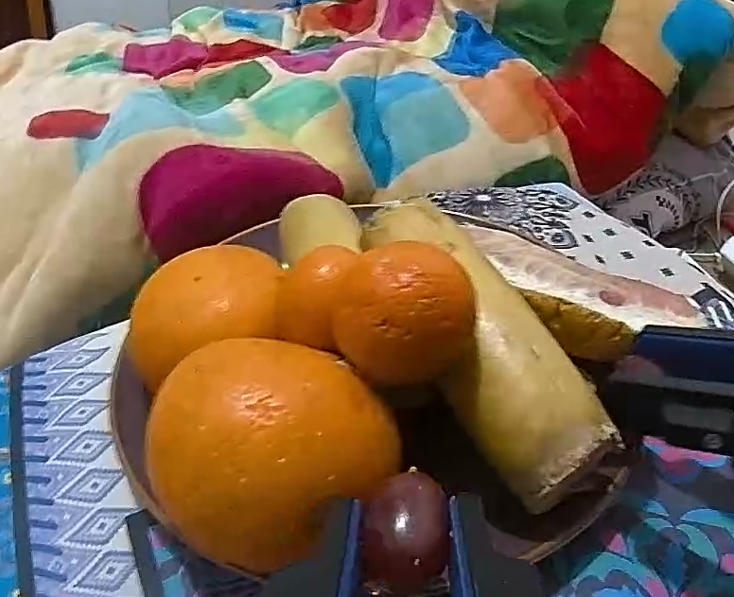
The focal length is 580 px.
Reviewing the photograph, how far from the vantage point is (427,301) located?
5.43 inches

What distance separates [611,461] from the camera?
0.527 ft

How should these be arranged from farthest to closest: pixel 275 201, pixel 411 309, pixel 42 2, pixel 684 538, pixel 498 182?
pixel 42 2 → pixel 498 182 → pixel 275 201 → pixel 684 538 → pixel 411 309

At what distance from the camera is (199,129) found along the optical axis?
0.444 meters

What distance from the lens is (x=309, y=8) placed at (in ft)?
3.139

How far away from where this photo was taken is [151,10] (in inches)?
66.27

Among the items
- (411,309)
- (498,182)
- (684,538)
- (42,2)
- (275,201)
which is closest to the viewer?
(411,309)

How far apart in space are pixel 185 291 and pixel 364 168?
32.7 cm

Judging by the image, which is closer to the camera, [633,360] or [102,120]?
[633,360]

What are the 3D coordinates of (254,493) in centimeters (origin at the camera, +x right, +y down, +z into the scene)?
(-2.5, 4.1, 11.9)

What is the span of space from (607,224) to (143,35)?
849 mm

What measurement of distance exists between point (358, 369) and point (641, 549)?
110 millimetres

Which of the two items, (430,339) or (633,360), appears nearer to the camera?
(430,339)

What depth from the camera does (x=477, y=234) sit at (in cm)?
22.7

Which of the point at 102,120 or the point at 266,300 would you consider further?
the point at 102,120

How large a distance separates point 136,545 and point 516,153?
465 mm

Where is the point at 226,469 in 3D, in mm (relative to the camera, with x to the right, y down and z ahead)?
(-31, 36, 120)

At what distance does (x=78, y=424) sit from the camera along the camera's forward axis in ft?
0.662

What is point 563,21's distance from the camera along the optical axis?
60.2 centimetres

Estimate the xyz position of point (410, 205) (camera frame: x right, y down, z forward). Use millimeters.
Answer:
(14, -31, 189)

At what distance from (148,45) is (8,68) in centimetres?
22.5

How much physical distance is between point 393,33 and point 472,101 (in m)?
0.339

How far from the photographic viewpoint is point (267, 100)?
532 millimetres
